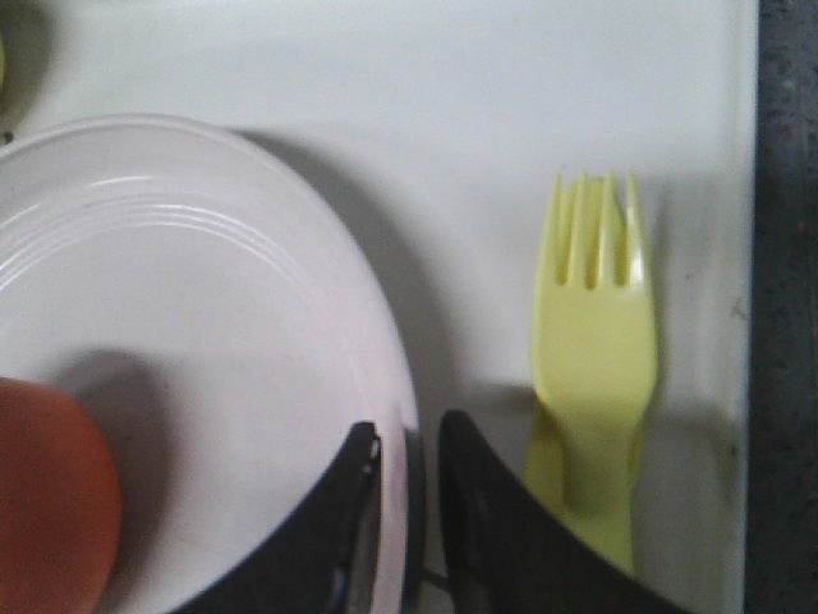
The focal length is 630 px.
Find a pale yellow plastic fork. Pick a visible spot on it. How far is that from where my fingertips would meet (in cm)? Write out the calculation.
Where the fingertips would meet: at (420, 465), depth ≈ 11.7 cm
Pale yellow plastic fork: at (591, 371), depth ≈ 12.6 cm
Forward = object depth − fingertip depth = 12.6 − 11.7 = 0.9 cm
Right of the fingertips ≈ 3.4 cm
Down from the fingertips ≈ -1.6 cm
Straight-line distance = √(forward² + right² + down²) = √(0.9² + 3.4² + (-1.6)²) = 3.9 cm
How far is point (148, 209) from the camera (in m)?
0.174
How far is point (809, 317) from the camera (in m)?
0.127
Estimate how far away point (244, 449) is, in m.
0.150
